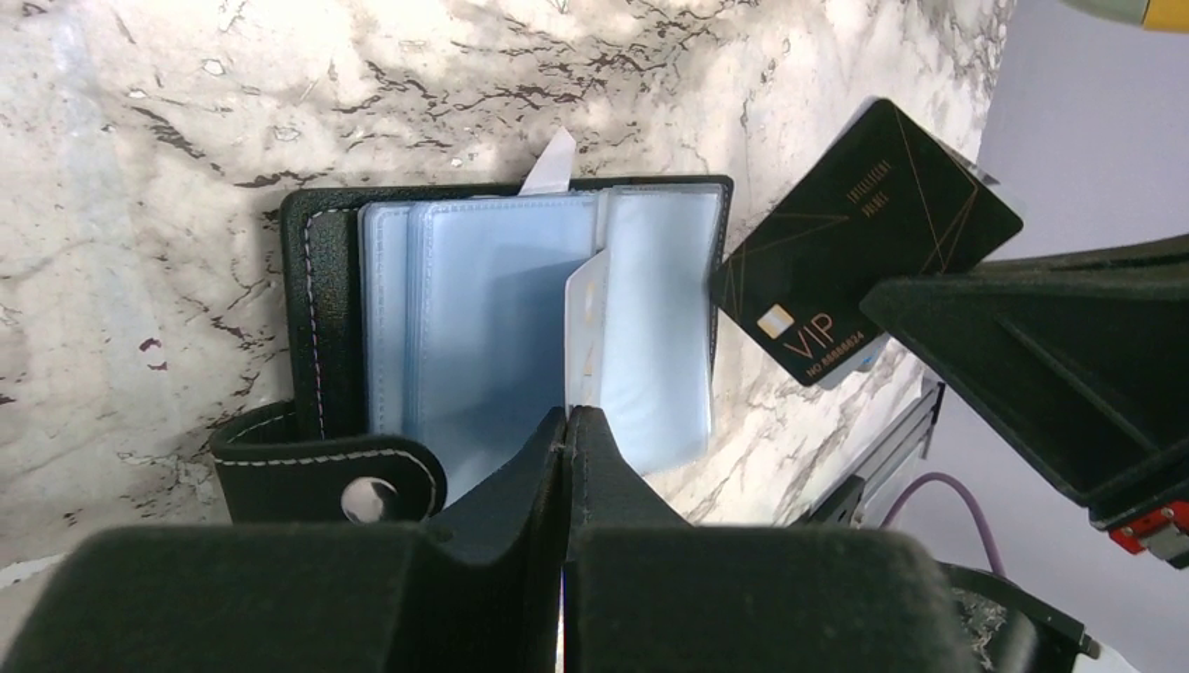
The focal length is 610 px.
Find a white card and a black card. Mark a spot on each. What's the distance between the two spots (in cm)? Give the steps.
White card: at (588, 279), depth ≈ 16.7 cm
Black card: at (889, 213), depth ≈ 18.0 cm
Difference across the image ≈ 9.2 cm
Depth difference = 18.0 − 16.7 = 1.3 cm
Straight-line distance = √(difference across the image² + depth difference²) = √(9.2² + 1.3²) = 9.3 cm
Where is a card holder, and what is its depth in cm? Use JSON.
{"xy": [328, 293], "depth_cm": 11.6}
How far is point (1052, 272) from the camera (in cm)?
16.2
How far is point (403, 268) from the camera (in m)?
0.124
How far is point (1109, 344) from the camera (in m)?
0.155
